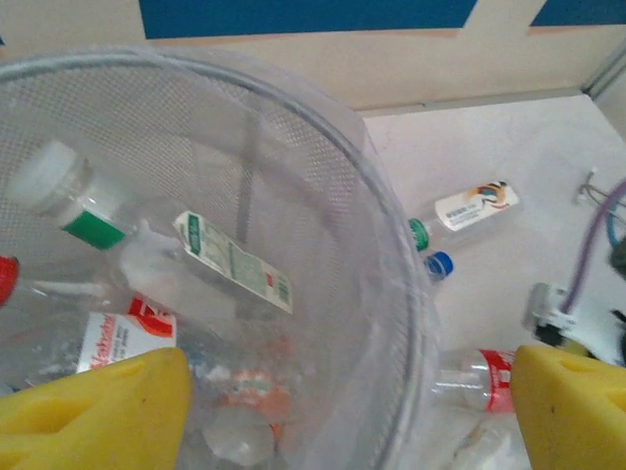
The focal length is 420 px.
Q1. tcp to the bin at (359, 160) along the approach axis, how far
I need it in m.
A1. approx. 0.143 m

